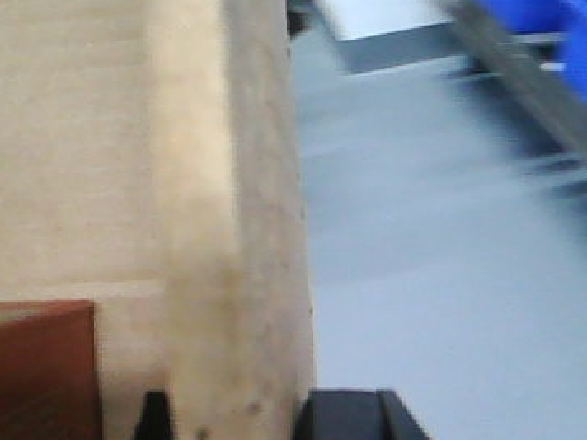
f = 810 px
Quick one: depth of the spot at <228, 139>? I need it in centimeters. I'd estimate 7.2 centimeters.
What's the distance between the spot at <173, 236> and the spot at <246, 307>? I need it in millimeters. 9 millimeters
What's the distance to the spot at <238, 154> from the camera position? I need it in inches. It's 3.0 inches away.
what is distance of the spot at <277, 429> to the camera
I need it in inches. It's roughly 3.3 inches from the lens.
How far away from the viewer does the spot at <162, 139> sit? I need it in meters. 0.072 meters or so.
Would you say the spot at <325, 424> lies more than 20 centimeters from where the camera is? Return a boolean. False
